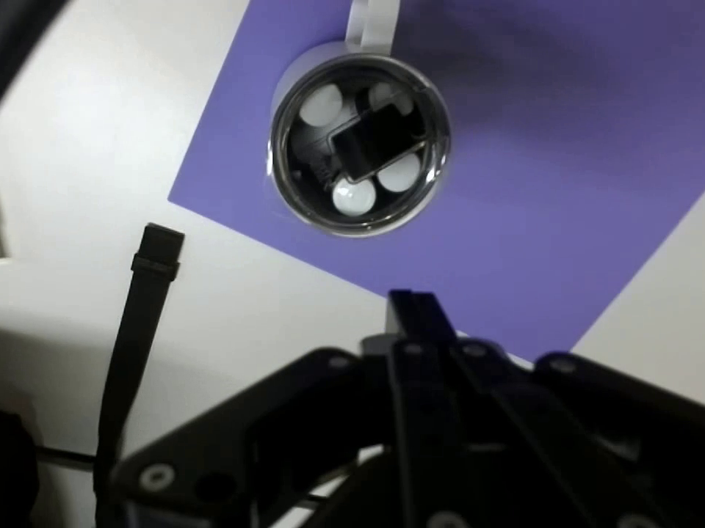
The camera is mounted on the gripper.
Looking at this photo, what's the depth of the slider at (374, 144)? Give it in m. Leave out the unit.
0.256
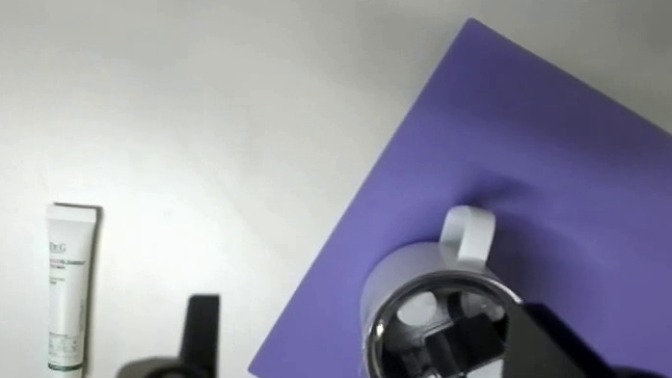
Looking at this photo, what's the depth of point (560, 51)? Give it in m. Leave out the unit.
0.439
